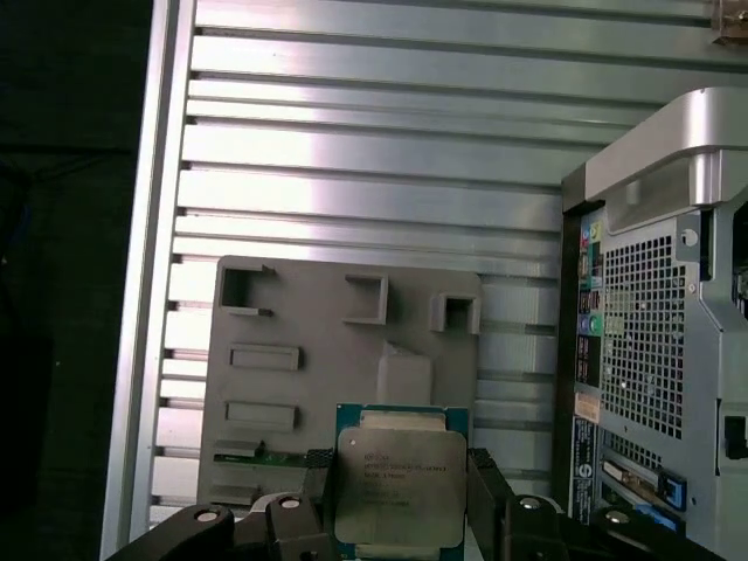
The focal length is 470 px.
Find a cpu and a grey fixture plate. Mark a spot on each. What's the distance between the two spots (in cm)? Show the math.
Cpu: pixel (396, 482), depth ≈ 15.0 cm
Grey fixture plate: pixel (293, 352), depth ≈ 36.5 cm
Gap in the image plane ≈ 7.0 cm
Depth gap = 36.5 - 15.0 = 21.5 cm
Straight-line distance = √(gap in the image plane² + depth gap²) = √(7.0² + 21.5²) = 22.6 cm
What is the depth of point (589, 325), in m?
0.35
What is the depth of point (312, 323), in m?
0.38
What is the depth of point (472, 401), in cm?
37.8
